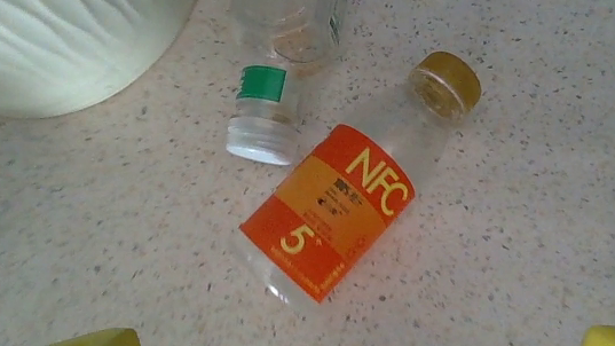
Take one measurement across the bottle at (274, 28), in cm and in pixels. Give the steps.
Actual size ~ 6.3 cm
Edges: (230, 21), (340, 39)
Size in the image = sqrt((340 - 230)**2 + (39 - 21)**2) = 111 px
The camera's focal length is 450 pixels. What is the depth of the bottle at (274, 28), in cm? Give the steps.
Depth = focal length * actual size / size in the image = 450 * 6.3 / 111 = 25.5 cm
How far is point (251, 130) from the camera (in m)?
0.242
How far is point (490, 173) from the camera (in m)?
0.271
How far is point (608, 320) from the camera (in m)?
0.251
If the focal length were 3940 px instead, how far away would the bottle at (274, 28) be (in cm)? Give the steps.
Depth = focal length * actual size / size in the image = 3940 * 6.3 / 111 = 223.6 cm
